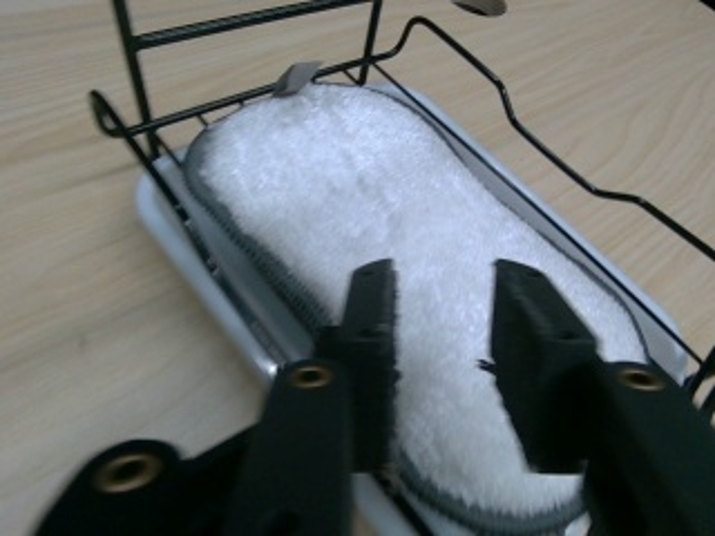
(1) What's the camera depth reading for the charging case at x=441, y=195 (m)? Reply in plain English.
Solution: I can't tell, because I don't see any charging case.
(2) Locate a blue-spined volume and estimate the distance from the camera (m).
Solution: I can't answer that: there isn't a blue-spined volume in the photo.
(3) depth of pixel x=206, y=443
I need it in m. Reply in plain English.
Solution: I'd estimate 0.156 m.
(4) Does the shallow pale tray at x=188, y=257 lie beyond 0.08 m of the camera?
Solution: Yes
